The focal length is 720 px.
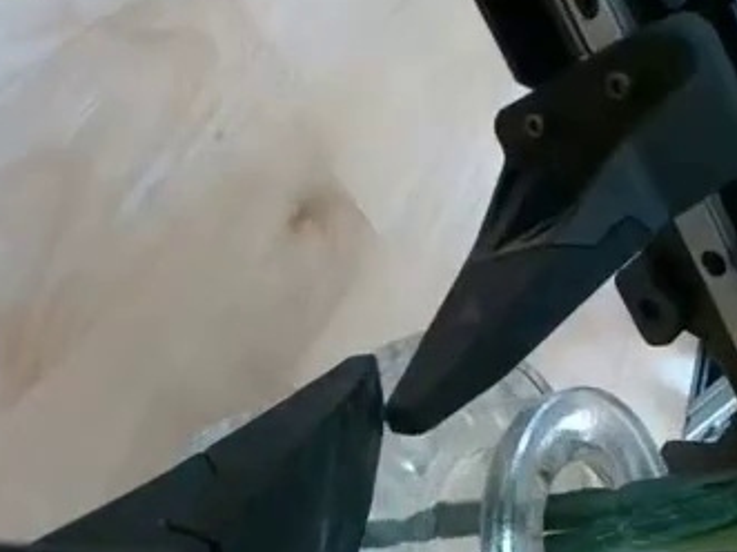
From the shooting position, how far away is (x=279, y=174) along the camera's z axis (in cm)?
19.7

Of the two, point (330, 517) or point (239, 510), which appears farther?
point (330, 517)

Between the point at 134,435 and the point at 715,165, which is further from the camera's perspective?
the point at 134,435

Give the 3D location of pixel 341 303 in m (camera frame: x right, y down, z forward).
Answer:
(-0.006, 0.008, 0.206)

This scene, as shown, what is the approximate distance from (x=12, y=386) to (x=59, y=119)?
5.4cm

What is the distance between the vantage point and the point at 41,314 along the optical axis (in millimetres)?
152

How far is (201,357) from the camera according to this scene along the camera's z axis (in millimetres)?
174

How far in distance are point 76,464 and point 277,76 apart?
0.107 meters

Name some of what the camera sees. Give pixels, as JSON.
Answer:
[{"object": "flower stems", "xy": [713, 506]}]

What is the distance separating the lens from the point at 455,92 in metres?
0.259

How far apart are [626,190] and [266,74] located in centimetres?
11.6

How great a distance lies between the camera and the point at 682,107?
0.366ft

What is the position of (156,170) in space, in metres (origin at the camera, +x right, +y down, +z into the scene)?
(-0.046, -0.024, 0.172)

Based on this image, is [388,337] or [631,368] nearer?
[388,337]

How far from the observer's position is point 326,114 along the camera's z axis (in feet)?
0.695

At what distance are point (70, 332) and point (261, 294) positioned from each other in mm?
47

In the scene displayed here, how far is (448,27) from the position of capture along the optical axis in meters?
0.261

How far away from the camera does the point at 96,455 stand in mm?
155
